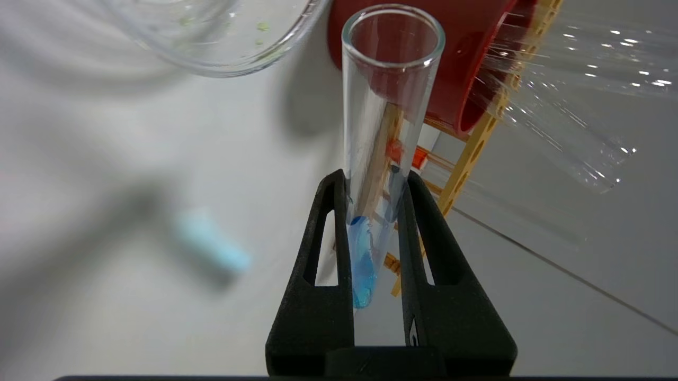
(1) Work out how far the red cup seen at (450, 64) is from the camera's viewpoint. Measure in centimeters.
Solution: 15.5
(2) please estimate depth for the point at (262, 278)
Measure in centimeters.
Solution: 28.2
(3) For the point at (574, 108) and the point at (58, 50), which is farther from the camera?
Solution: point at (574, 108)
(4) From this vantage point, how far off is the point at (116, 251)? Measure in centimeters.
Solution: 15.3
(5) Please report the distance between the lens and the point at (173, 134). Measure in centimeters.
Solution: 14.8
